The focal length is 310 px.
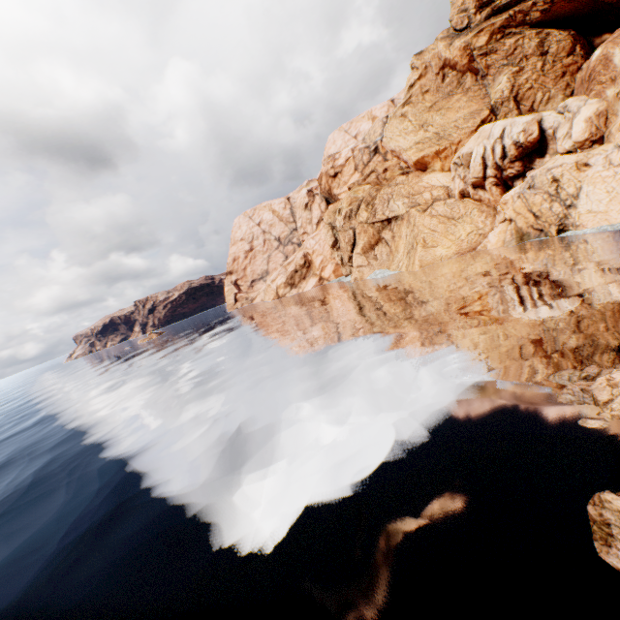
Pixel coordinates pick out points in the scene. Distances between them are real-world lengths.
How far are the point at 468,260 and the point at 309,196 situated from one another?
53.3 metres

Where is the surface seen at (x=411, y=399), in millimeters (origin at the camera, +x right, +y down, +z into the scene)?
(3896, 3448, 11930)

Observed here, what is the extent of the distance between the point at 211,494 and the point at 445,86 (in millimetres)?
54862

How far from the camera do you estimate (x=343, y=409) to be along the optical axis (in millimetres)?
13094

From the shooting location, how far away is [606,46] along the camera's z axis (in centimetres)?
2683

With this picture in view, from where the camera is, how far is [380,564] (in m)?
6.49

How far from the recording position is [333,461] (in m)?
10.1

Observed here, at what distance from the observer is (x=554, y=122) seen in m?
32.9

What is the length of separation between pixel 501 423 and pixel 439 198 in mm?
43709

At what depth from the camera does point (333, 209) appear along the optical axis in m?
62.0

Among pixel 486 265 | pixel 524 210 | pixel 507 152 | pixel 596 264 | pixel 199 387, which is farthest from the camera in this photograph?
pixel 507 152

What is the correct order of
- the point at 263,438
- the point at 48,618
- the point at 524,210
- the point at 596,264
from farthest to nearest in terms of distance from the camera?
1. the point at 524,210
2. the point at 596,264
3. the point at 263,438
4. the point at 48,618

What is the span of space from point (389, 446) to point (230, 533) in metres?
5.30

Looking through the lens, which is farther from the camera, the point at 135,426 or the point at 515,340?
the point at 135,426

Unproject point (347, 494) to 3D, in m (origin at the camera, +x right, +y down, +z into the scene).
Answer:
(1.03, 5.11, 8.59)

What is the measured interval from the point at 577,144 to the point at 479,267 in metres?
14.5

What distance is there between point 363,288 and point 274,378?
972 inches

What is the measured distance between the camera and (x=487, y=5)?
1337 inches

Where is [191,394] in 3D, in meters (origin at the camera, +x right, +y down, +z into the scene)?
(-8.86, 6.33, 23.14)

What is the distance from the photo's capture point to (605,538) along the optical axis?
17.6 feet

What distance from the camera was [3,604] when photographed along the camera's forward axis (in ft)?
30.6

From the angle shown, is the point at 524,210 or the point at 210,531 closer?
the point at 210,531

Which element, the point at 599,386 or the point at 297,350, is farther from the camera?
the point at 297,350
